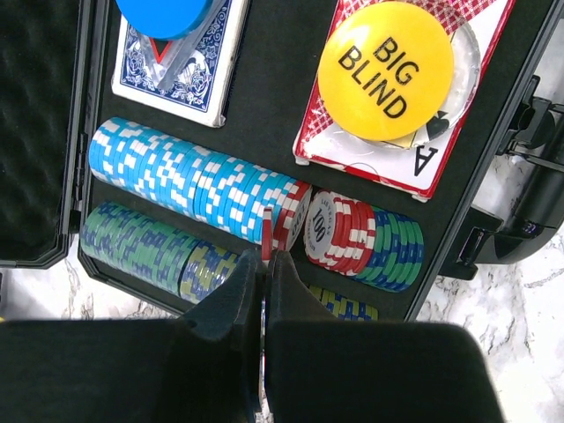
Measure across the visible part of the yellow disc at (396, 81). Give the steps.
True size ≈ 4.9 cm
Endpoints: (341, 25), (431, 116)
Apparent size = √((431 − 341)² + (116 − 25)²) = 128 px
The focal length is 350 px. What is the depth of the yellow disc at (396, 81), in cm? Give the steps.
Depth = focal length × true size / apparent size = 350 × 4.9 / 128 = 13.4 cm
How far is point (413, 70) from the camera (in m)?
0.13
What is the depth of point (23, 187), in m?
0.22
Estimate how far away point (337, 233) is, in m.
0.16
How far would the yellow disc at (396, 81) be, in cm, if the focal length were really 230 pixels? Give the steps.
Depth = focal length × true size / apparent size = 230 × 4.9 / 128 = 8.8 cm
